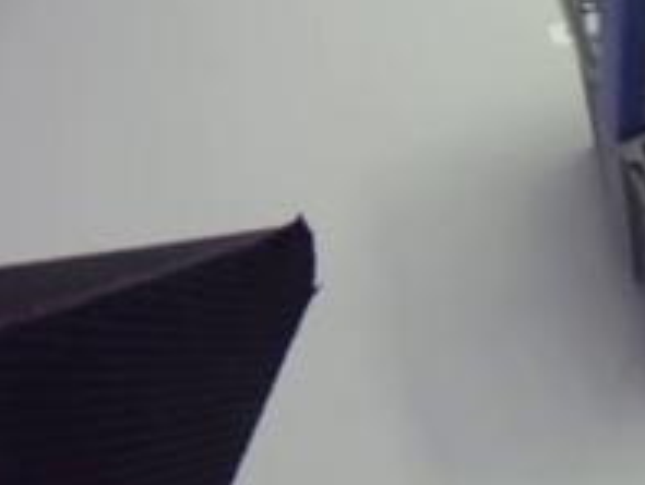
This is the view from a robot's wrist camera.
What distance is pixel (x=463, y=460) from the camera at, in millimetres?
307

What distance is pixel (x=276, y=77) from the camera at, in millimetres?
447

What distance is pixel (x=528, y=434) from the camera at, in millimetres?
301

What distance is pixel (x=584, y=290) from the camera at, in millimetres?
317

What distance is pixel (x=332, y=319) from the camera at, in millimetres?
361

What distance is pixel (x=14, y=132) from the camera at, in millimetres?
528

